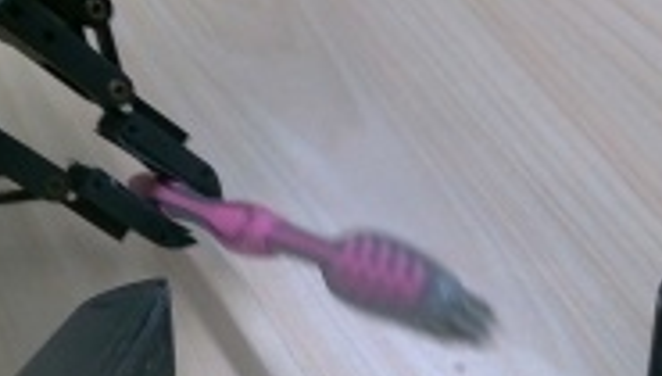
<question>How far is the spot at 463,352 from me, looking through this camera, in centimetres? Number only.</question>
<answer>24.5</answer>
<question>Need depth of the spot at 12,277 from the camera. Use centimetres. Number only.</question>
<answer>28.3</answer>
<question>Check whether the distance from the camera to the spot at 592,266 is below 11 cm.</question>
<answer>No</answer>
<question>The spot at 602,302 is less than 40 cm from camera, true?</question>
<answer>Yes</answer>
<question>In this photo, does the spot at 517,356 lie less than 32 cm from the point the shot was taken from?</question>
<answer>Yes</answer>
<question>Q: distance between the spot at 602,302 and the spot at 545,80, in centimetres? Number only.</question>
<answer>9.2</answer>
